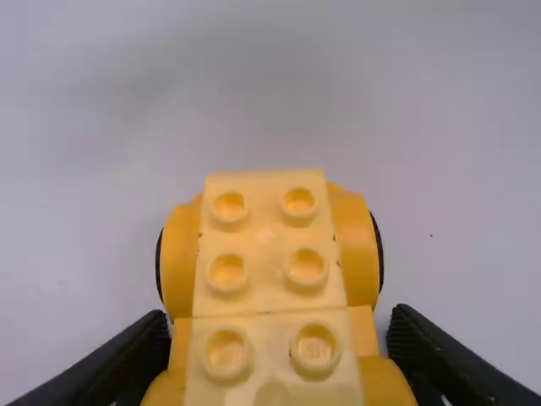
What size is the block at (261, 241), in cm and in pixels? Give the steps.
Actual size ≈ 3.1 cm
Edge pixels: (199, 246), (334, 237)
Apparent size = √((334 - 199)² + (246 - 237)²) = 135 px
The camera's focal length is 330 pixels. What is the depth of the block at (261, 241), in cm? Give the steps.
Distance = focal length × actual size / apparent size = 330 × 3.1 / 135 = 7.6 cm
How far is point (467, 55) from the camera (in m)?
0.19
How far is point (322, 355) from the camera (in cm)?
6.1
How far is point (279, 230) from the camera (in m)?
0.08
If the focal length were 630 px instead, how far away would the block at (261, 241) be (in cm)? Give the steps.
Distance = focal length × actual size / apparent size = 630 × 3.1 / 135 = 14.5 cm
